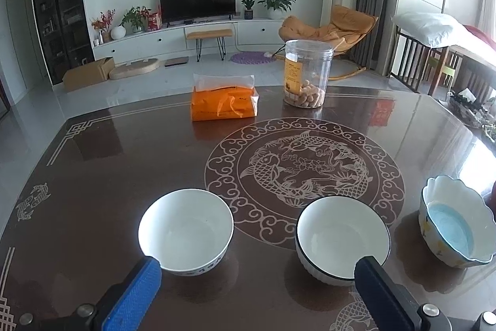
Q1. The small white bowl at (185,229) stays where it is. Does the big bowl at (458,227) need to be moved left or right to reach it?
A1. Left

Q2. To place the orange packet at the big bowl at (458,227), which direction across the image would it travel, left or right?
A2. Right

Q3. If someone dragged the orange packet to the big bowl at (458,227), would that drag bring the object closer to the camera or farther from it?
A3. Closer

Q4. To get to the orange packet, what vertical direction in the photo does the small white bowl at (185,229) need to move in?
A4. Up

